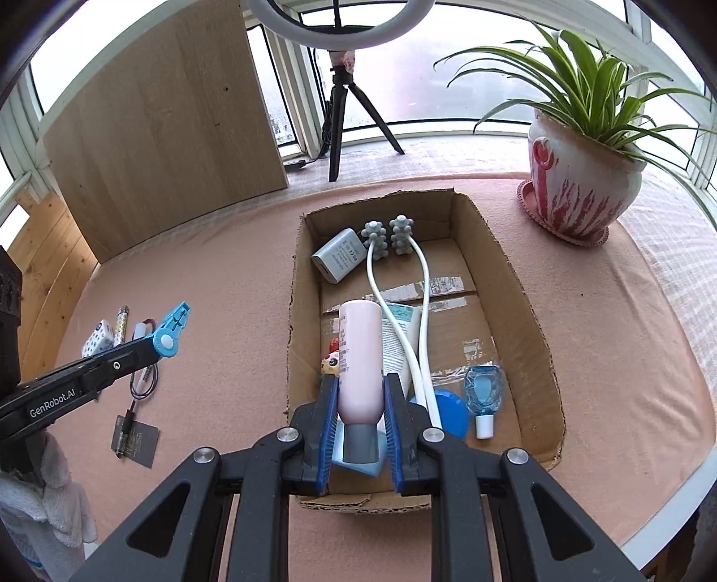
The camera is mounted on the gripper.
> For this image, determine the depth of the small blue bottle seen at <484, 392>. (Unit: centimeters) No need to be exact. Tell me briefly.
Close to 19 centimeters.
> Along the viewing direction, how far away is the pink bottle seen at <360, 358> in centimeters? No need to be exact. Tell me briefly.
Estimated at 11 centimeters.
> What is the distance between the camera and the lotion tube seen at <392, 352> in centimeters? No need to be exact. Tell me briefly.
20 centimeters from the camera.
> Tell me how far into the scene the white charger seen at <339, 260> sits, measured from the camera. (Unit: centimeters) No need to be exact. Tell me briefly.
It's 27 centimeters away.
